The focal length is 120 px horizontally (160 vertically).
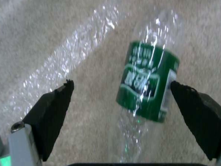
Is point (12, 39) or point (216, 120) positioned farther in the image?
point (12, 39)

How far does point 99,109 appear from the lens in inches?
6.84

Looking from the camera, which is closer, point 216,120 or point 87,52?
point 216,120

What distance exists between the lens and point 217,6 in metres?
0.166

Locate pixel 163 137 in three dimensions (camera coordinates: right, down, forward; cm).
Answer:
(6.9, 5.3, 15.1)

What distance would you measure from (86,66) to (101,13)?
0.072 m

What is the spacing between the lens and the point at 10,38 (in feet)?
0.748

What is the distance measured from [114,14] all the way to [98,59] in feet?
0.202

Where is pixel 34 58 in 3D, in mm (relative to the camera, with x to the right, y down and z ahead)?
(-131, -32, 210)

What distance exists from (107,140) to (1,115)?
18.2 centimetres

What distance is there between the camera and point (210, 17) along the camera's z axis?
0.166m

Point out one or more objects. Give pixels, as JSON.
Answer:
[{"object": "bottle", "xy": [147, 80]}]

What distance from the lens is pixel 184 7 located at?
17.5 cm

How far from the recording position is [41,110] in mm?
78

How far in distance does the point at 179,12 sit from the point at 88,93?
163 mm

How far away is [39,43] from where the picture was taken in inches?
8.41

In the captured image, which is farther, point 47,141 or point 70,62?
point 70,62

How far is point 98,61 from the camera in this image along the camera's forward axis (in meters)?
0.187
